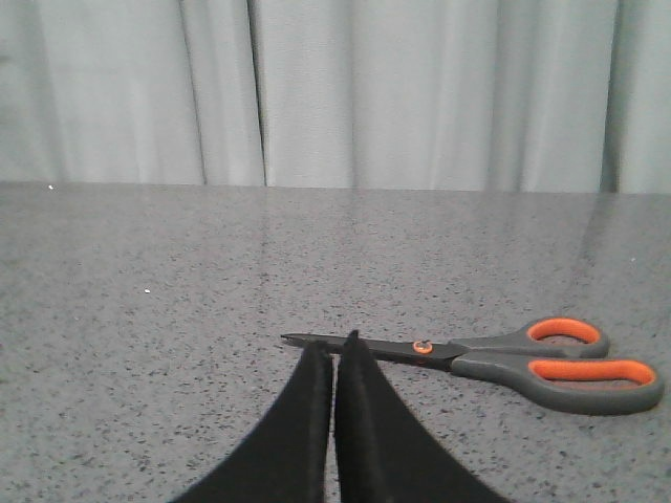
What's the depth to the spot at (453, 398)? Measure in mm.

261 millimetres

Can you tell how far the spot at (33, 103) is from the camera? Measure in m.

0.579 metres

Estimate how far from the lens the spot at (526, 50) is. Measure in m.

0.569 metres

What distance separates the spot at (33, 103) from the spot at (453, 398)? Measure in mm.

556 millimetres

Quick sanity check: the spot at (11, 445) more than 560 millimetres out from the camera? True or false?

false

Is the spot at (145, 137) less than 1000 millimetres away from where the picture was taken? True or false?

true

